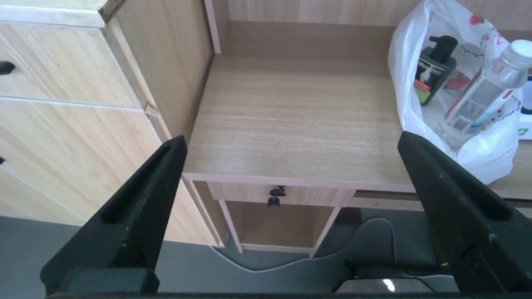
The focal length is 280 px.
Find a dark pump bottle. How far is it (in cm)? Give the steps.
Location: (436, 63)
Opposite edges: (425, 103), (445, 35)
Span in pixels = sqrt((445 - 425)^2 + (103 - 35)^2) = 71 px
Physical span ≈ 13.2 cm
Depth = focal length * physical span / span in pixels = 280 * 13.2 / 71 = 52.1 cm
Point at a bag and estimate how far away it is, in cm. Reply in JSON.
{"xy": [438, 17], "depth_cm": 54.1}
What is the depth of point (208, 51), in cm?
62.9
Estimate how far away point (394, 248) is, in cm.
110.2
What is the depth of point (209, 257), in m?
1.091
